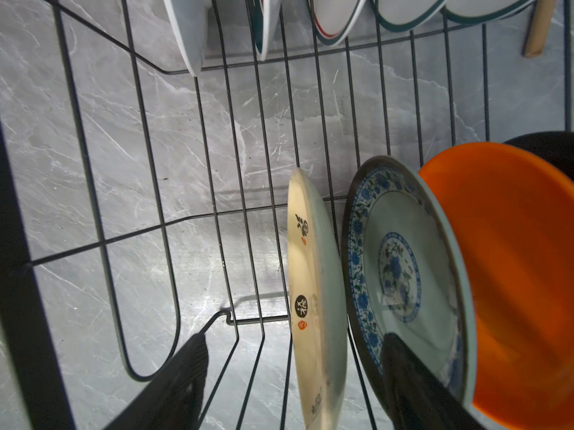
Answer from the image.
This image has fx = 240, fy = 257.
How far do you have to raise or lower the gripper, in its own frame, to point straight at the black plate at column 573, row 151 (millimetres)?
Move 57 millimetres up.
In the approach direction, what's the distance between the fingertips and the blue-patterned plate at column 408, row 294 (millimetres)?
Approx. 48 millimetres.
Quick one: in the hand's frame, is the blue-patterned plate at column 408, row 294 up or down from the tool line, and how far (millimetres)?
The gripper should go 23 millimetres down.
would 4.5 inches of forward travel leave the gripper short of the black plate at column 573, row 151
no
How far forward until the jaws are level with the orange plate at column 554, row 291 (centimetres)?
2.1 centimetres.
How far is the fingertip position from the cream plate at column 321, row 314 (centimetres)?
I estimate 1.5 centimetres.
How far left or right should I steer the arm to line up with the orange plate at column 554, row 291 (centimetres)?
Should be 12.1 centimetres to the right.
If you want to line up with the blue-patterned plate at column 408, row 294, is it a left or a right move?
Should be right.
